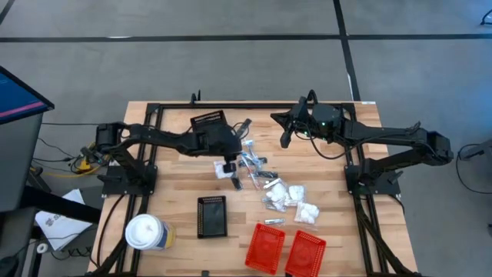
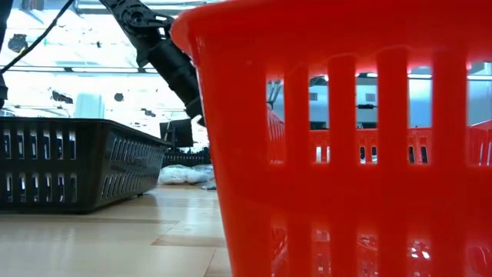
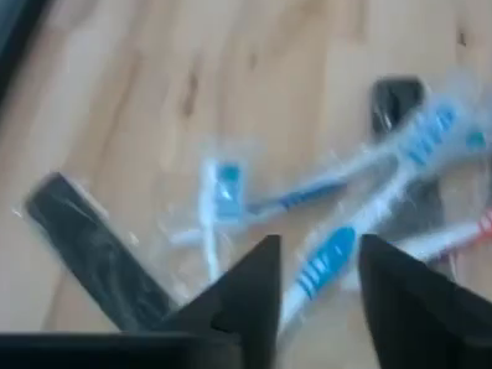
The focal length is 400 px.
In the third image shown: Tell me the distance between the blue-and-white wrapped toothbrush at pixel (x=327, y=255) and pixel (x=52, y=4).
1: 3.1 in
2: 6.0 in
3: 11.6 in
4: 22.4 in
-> 3
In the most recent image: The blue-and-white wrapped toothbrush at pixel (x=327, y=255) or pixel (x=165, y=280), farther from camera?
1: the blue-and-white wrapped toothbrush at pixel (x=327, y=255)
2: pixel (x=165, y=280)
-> 2
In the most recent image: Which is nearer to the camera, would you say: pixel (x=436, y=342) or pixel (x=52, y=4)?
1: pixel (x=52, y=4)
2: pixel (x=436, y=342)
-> 2
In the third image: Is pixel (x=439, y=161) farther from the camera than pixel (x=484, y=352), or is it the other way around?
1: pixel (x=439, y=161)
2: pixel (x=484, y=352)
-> 1
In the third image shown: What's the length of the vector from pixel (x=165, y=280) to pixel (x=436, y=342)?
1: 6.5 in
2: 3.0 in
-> 1
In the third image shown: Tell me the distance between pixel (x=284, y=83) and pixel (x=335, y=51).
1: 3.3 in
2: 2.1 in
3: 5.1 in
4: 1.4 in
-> 4
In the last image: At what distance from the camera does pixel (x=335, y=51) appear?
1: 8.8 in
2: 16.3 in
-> 1
